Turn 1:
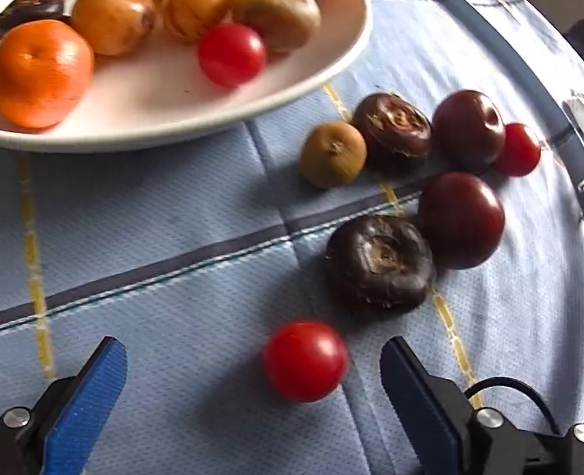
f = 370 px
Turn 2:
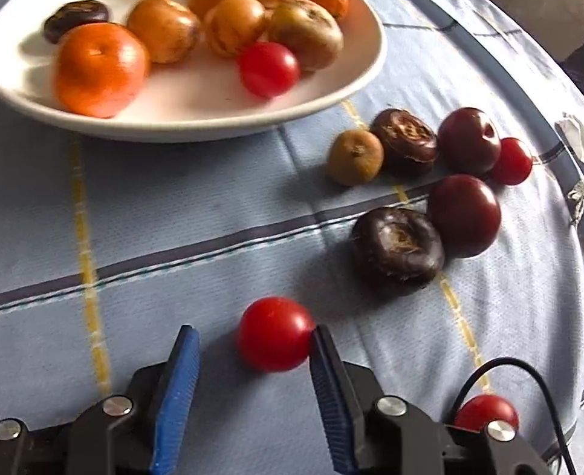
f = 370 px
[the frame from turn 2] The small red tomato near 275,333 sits 11.8 cm from the camera.
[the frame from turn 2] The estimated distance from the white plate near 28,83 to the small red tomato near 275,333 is 18.8 cm.
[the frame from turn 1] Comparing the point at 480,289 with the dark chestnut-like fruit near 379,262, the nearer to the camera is the dark chestnut-like fruit near 379,262.
